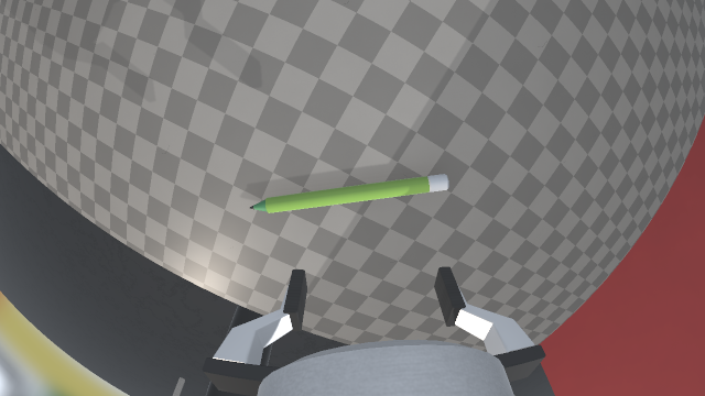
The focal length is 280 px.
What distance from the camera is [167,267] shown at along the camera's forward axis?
21.6 centimetres

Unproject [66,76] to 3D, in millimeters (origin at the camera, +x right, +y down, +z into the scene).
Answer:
(-236, -101, 132)

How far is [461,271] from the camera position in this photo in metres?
0.215

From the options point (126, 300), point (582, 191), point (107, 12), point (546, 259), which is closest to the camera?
point (107, 12)

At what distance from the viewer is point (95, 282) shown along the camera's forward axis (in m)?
1.267

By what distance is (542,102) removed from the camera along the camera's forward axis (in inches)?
6.01

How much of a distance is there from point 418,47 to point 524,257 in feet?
0.626

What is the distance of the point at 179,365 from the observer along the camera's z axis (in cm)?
165.1

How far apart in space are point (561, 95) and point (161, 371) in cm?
289.2

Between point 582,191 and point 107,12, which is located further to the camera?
point 582,191

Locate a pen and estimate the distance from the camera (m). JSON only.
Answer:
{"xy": [354, 194], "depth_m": 0.172}

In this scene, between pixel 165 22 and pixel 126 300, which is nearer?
pixel 165 22

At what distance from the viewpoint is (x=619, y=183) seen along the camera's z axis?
17.9 cm

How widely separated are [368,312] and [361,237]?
3.28 inches

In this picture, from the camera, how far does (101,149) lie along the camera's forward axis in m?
0.164

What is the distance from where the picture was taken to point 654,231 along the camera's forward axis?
28.6cm

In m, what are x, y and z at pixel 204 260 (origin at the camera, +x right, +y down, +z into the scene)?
(-0.123, 0.052, 0.210)

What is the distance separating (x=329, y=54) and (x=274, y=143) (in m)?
0.063
